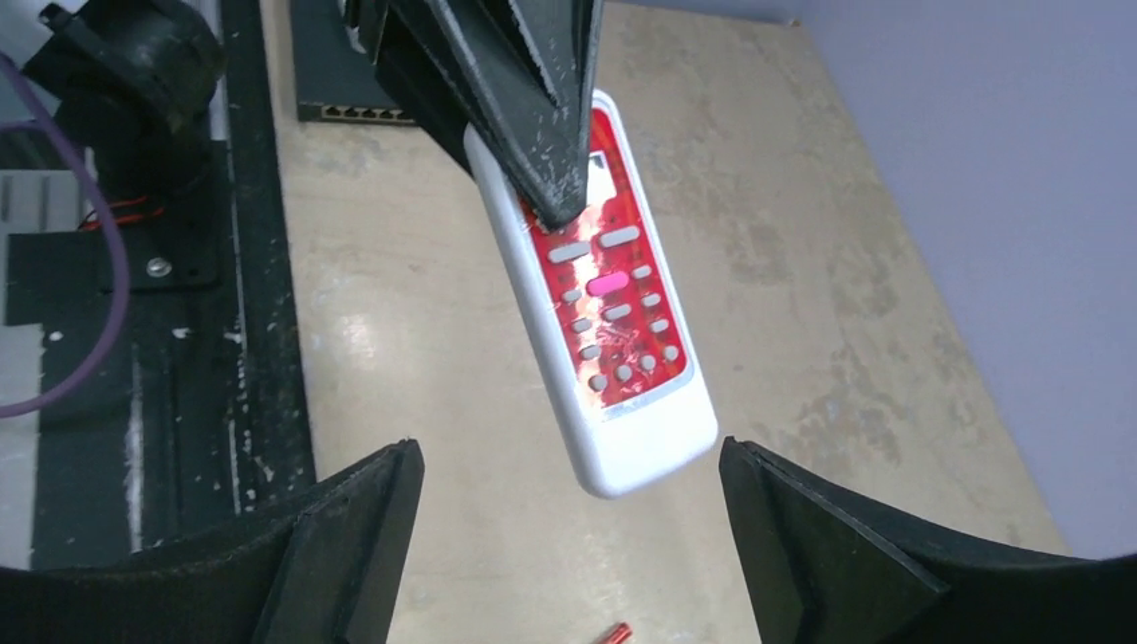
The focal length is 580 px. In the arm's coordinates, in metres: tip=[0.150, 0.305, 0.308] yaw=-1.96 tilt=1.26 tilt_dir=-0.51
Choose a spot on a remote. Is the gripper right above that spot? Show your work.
Remote: pixel (590, 278)
Going straight down, the gripper lands at: (426, 535)
Gap right in the image ≈ 0.012 m
Gap up in the image ≈ 0.057 m
Image right, in the arm's axes = (cos(yaw), sin(yaw)) = (cos(-1.96), sin(-1.96)) = (-0.379, -0.925)
Image up, in the arm's axes = (-sin(yaw), cos(yaw)) = (0.925, -0.379)
Move = gap right × image right + gap up × image up = 0.012 × (-0.379, -0.925) + 0.057 × (0.925, -0.379) = (0.048, -0.033) m
New position = tip + move = (0.150, 0.305) + (0.048, -0.033) = (0.198, 0.272) m
Distance to move = √(0.048² + (-0.033)²) = 0.058 m
Lined up (within 0.02 m)? 0.058 ≥ 0.02, so no
